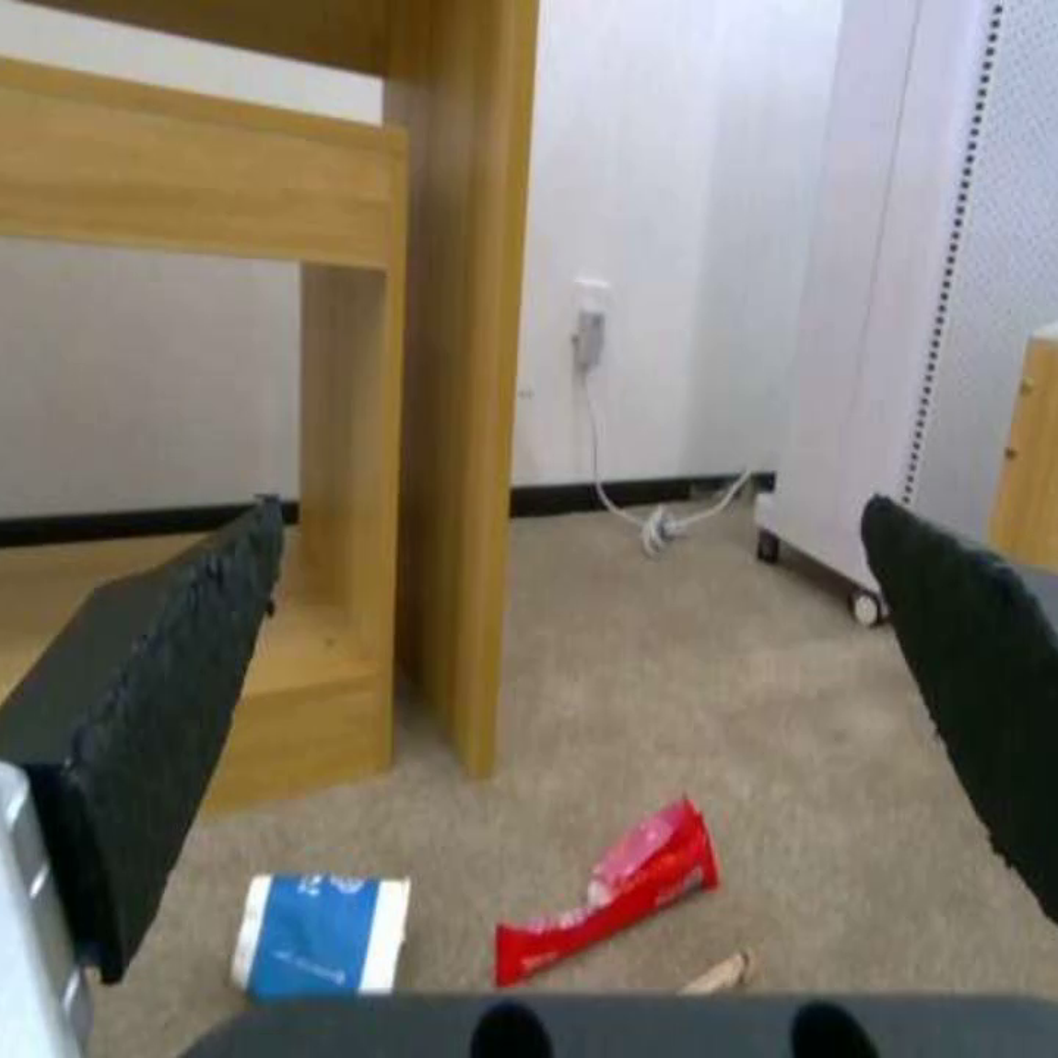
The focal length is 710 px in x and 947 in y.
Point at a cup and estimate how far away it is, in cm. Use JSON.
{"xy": [319, 936], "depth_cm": 53.4}
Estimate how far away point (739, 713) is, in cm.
100.8
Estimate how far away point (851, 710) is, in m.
1.060
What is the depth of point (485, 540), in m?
0.749
